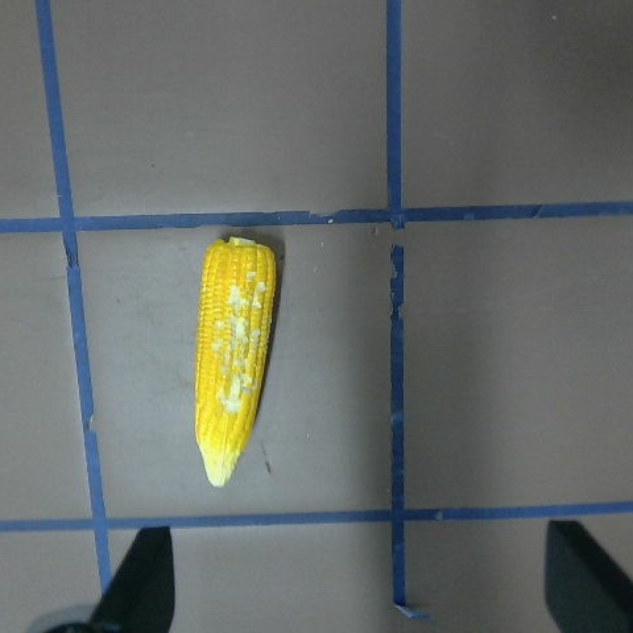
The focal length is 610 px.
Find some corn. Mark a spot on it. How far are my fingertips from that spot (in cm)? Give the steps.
Where the fingertips would meet: at (354, 538), depth: about 16.0 cm
Corn: at (240, 269), depth: about 40.9 cm
Forward = object depth - fingertip depth = 40.9 - 16.0 = 24.9 cm
Right of the fingertips: about -5.7 cm
Down from the fingertips: about -9.0 cm
Distance = sqrt(forward^2 + right^2 + down^2) = sqrt(24.9^2 + (-5.7)^2 + (-9.0)^2) = 27.1 cm
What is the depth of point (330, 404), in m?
0.47
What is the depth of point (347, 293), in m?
0.45
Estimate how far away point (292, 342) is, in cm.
46.2
